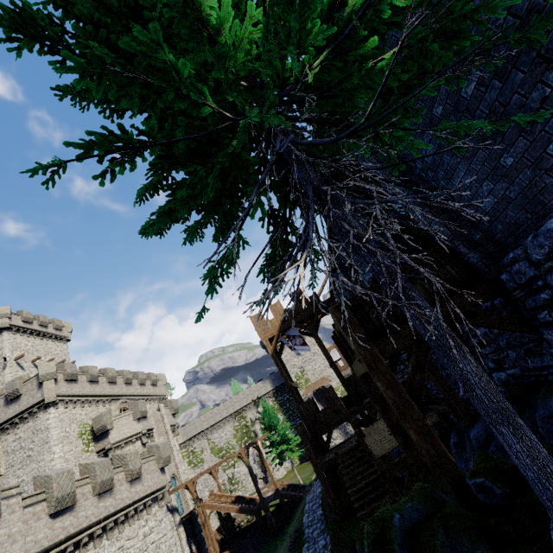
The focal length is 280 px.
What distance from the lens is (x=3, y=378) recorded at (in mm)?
35125

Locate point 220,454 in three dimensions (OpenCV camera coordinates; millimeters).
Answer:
(-10840, 34706, 53781)

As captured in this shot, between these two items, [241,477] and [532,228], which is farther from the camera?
[241,477]

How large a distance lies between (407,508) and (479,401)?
1.81 meters

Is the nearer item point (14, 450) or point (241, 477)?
point (14, 450)

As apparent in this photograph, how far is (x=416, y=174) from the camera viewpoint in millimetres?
6277

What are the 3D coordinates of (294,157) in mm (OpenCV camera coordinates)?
(225, -1506, 3506)

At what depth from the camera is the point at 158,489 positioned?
22.3 metres

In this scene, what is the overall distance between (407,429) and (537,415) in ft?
7.90

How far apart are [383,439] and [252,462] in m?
49.4

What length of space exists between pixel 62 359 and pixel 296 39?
185 feet

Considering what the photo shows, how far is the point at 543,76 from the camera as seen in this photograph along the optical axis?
11.0ft

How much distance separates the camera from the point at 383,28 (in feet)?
10.1

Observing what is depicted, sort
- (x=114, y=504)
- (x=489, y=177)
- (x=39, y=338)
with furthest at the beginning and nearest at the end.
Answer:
(x=39, y=338) → (x=114, y=504) → (x=489, y=177)

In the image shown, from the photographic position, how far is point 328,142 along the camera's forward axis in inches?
127

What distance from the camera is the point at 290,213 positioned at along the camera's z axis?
422cm

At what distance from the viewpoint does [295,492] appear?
92.5 feet

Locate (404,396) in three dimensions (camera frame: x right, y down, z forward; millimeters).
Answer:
(2244, 2093, 4836)

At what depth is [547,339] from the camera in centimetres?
473

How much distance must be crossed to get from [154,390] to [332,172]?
146 ft

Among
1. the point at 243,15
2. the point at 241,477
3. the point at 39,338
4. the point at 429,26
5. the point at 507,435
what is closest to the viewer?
the point at 429,26

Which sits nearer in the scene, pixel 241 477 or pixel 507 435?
pixel 507 435

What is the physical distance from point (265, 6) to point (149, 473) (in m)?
28.9
